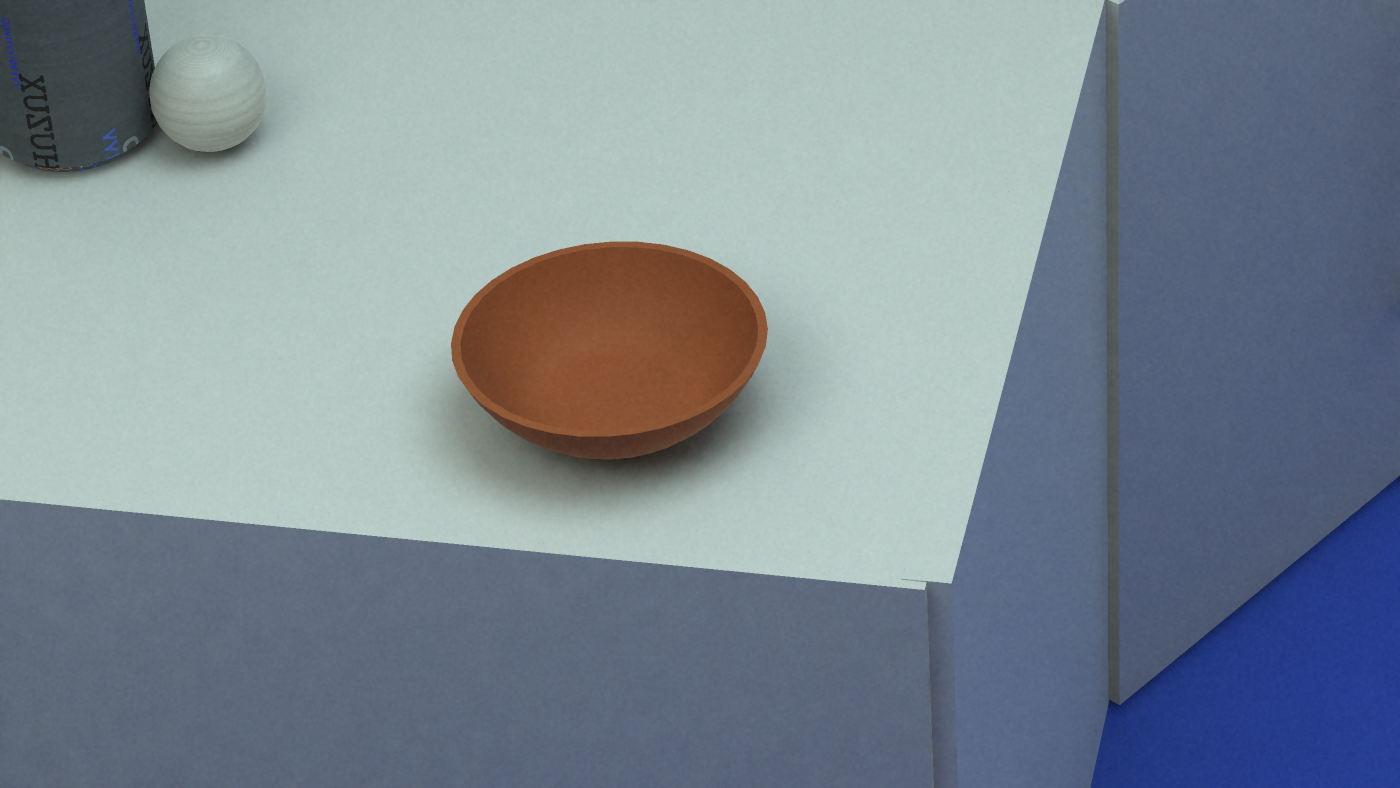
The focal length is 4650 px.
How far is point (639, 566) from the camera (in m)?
1.405
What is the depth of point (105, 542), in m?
1.446
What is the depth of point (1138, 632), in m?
1.818
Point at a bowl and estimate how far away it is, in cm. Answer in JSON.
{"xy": [610, 347], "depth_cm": 148.0}
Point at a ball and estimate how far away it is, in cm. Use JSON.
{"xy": [208, 93], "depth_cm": 155.7}
